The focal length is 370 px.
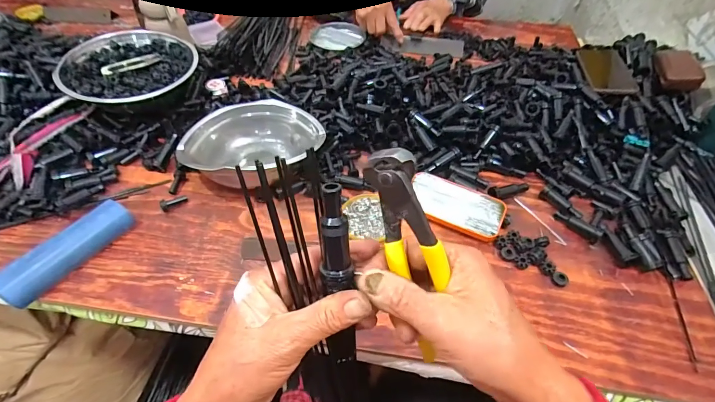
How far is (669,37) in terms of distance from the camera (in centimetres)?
93.9

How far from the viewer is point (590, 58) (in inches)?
53.36

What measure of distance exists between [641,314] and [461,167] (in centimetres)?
30.2

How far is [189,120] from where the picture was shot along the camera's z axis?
67.3 cm

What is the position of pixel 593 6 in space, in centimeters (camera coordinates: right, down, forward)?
(88.3, -72.8, 136.8)

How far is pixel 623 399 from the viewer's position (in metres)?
0.416

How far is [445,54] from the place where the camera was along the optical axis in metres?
0.832

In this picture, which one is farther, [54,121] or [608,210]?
[54,121]

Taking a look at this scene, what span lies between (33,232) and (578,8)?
1.904m

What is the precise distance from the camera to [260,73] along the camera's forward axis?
0.797 meters

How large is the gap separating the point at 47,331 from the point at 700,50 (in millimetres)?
1510

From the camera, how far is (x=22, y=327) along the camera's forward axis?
0.725 m

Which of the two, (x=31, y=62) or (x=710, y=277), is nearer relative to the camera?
(x=710, y=277)

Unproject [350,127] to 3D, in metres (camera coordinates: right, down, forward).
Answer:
(-0.012, -0.127, 0.631)

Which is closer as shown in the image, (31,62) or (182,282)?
(182,282)

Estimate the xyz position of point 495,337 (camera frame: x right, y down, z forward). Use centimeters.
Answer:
(7.7, 7.7, 20.5)

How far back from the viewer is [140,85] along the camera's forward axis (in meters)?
0.659

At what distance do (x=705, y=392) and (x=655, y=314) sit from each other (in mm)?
89

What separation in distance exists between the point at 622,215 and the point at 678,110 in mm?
298

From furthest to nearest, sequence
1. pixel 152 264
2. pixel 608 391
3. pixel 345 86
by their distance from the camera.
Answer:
pixel 345 86 > pixel 152 264 > pixel 608 391

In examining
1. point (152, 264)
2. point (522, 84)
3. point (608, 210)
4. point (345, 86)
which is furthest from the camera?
point (522, 84)

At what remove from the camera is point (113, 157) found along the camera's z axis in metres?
0.608

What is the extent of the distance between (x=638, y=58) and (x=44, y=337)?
1.340m
